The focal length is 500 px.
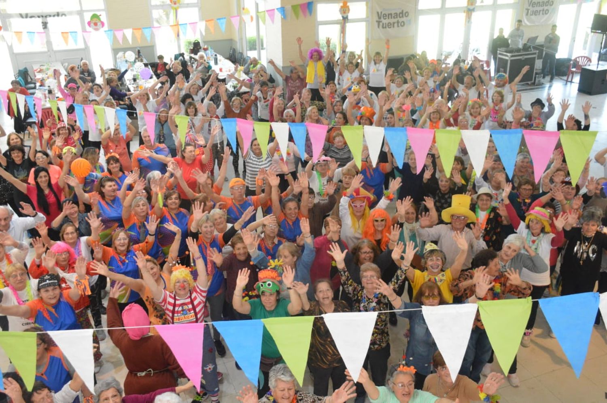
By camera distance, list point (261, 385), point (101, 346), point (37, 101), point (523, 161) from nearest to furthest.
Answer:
point (261, 385)
point (101, 346)
point (523, 161)
point (37, 101)

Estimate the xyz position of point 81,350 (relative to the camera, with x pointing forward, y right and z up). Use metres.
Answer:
(2.93, -1.30, -0.87)

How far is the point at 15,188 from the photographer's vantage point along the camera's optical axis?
5.54m

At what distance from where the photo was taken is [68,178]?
5.18 metres

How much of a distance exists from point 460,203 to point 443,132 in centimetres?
69

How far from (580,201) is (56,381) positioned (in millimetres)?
4603

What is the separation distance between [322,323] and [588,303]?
1.70 metres

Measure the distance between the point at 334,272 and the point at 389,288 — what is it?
43.0 inches

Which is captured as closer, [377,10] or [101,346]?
[101,346]

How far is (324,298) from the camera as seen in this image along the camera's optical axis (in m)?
3.60

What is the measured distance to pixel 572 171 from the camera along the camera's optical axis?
4457 mm

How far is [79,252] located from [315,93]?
6.73m

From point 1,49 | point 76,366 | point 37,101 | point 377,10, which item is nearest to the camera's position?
point 76,366

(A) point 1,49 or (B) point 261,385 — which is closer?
(B) point 261,385

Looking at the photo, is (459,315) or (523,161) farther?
(523,161)

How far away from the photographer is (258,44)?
13.8m

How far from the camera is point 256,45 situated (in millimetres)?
14328

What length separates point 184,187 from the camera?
17.5ft

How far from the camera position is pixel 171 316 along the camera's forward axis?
3797 mm

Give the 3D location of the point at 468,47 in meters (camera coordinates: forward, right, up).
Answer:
(14.87, 4.91, 4.57)

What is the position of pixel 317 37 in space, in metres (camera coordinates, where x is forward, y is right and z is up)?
(12.30, 0.33, 4.03)

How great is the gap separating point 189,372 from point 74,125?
6220 mm

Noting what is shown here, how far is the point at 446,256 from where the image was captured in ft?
15.5
